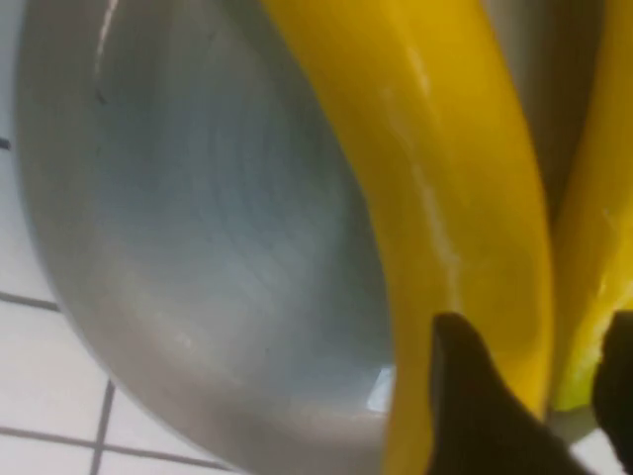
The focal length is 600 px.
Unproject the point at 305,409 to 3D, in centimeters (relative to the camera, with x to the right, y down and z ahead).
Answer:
(-0.3, 4.7, 17.9)

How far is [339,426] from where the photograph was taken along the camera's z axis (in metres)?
0.180

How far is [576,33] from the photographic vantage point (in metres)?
0.155

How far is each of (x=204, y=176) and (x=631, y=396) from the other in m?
0.109

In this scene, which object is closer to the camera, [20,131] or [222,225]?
[20,131]

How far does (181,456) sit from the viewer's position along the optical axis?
0.592 ft

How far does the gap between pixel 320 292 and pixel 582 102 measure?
87mm

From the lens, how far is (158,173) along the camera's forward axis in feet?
0.508

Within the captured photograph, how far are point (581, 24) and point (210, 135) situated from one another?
0.099 metres

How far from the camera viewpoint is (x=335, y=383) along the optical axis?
178 mm

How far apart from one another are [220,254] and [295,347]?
0.035 m

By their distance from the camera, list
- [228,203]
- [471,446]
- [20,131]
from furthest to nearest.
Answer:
[228,203] > [20,131] > [471,446]

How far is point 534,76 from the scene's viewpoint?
0.158 metres

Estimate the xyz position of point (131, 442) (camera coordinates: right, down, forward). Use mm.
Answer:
(-54, 56, 177)

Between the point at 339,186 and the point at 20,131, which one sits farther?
the point at 339,186

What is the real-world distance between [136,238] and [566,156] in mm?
117

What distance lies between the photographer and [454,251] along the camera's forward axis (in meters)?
0.127

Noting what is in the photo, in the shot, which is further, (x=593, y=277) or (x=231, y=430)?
(x=231, y=430)

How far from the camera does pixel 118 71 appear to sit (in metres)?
0.146

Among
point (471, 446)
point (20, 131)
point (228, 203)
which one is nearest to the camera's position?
point (471, 446)

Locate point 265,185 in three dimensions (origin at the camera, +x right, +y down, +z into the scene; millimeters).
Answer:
(-13, -17, 159)

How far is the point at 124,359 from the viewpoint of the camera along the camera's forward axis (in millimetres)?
159

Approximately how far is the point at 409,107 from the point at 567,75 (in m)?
0.066
